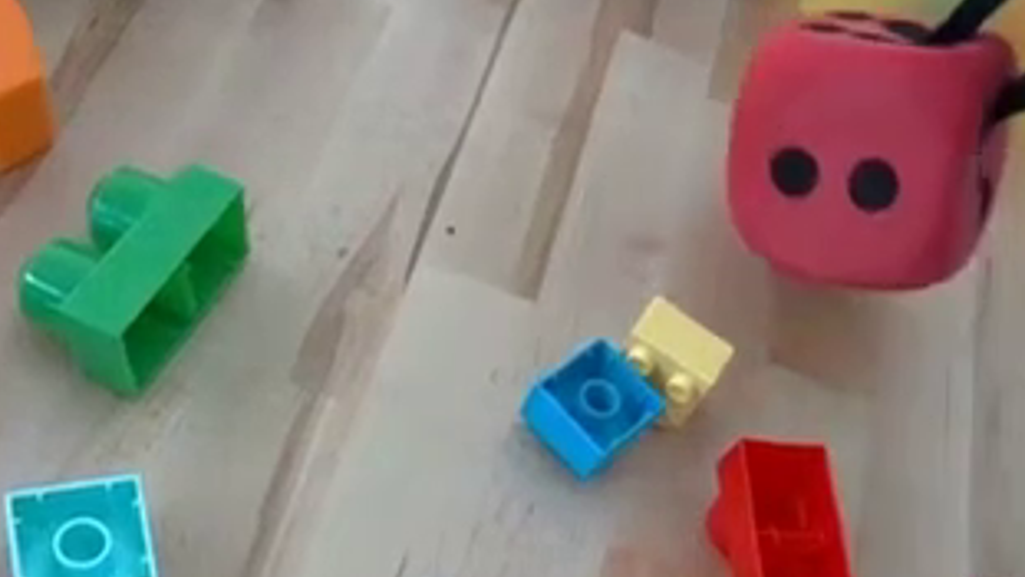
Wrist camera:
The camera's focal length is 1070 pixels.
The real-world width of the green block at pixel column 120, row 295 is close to 4 cm.
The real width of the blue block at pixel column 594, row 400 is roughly 4 cm.
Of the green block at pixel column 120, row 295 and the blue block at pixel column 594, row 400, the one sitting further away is the blue block.
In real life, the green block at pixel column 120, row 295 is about 7 cm long.
